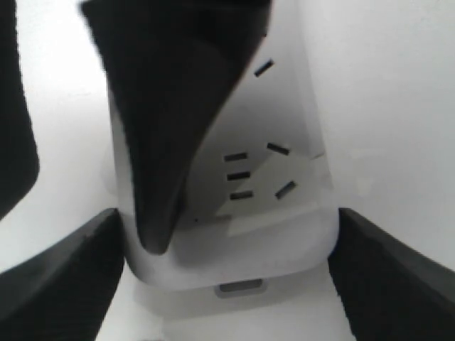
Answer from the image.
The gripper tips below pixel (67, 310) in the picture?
no

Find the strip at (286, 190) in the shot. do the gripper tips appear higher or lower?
lower

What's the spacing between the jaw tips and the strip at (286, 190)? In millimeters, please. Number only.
29

